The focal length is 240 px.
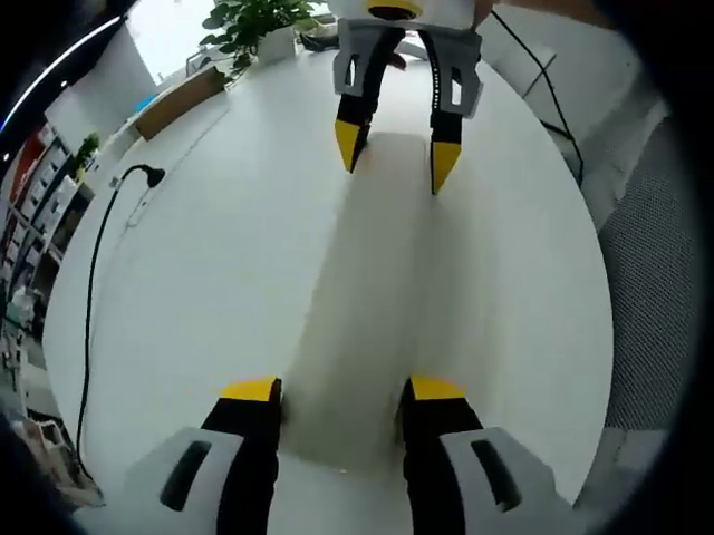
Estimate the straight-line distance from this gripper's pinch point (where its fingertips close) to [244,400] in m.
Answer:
0.06

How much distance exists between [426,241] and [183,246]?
22.3cm

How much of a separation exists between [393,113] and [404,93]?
0.264 feet

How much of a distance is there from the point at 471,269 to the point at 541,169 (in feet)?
0.58

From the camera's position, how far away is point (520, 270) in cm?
14.0

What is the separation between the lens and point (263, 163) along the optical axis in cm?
22.7

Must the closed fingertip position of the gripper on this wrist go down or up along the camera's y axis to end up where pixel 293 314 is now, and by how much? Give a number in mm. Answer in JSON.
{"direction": "up", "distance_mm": 22}

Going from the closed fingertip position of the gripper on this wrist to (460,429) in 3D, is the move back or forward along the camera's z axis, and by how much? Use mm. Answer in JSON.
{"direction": "back", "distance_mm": 61}

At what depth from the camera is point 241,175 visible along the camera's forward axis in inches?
8.85

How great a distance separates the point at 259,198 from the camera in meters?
0.20

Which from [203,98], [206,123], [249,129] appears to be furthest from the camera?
[203,98]

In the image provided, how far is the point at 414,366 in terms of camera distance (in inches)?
4.93

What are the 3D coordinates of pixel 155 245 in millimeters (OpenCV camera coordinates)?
(-226, -30, 205)

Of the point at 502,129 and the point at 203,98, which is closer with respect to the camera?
the point at 502,129

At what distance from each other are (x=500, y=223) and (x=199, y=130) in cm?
51.0

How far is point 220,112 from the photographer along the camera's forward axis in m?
0.36

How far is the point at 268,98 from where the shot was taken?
333 millimetres

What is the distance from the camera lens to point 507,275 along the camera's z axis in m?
0.14

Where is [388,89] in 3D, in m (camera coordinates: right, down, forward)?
(0.059, -0.282, 0.283)

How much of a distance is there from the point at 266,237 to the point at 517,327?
196 millimetres

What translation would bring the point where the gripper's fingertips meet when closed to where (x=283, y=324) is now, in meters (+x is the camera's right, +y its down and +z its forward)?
(-0.041, -0.016, 0.023)

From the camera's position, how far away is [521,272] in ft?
0.46

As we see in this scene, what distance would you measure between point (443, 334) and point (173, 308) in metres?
0.21

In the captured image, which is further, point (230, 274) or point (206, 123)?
point (206, 123)

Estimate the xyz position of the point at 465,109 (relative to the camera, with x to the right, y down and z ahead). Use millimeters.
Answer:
(76, -107, 115)

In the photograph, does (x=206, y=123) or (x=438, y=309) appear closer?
(x=438, y=309)

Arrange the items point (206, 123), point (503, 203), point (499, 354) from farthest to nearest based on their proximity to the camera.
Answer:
1. point (206, 123)
2. point (503, 203)
3. point (499, 354)
